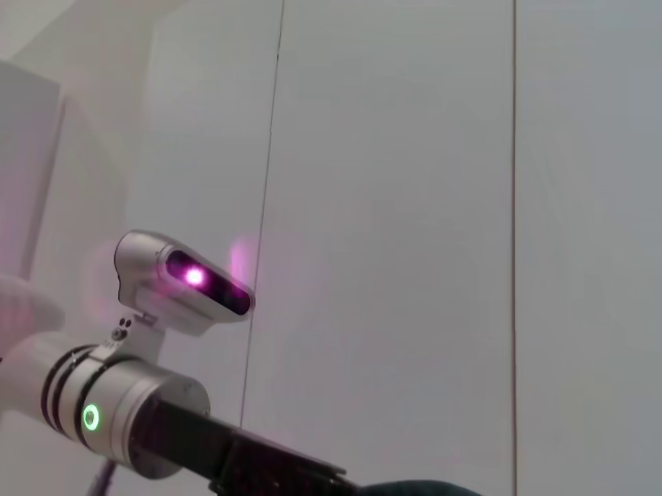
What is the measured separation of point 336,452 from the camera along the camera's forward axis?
69.0 centimetres

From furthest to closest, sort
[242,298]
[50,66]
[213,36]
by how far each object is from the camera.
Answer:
[50,66], [213,36], [242,298]

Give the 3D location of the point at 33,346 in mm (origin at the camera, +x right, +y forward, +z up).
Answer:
(-192, 400, -61)

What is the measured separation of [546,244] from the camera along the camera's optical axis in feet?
1.936

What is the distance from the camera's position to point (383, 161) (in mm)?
746

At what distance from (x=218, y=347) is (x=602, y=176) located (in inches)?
21.12

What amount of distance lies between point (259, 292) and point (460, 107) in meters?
0.353

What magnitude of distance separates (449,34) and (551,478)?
0.486 metres

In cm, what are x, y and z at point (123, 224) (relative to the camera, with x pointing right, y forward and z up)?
(-38.1, 111.9, 4.6)

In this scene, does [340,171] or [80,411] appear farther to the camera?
[340,171]

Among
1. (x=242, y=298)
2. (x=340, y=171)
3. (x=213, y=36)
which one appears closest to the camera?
(x=242, y=298)

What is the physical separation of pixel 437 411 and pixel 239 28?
27.53 inches

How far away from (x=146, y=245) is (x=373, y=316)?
1.234 ft

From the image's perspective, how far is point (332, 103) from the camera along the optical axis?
32.61 inches

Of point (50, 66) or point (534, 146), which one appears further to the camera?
point (50, 66)

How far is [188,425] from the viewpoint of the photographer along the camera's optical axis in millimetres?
325

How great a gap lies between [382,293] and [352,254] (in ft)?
0.227

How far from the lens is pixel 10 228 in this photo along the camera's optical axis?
1392 millimetres

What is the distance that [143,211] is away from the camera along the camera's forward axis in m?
1.078

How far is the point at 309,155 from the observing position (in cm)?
83.4

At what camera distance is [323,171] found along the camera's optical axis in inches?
31.90

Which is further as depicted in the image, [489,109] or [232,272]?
[232,272]

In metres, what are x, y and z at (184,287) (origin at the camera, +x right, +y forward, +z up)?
(-0.092, 0.375, -0.022)
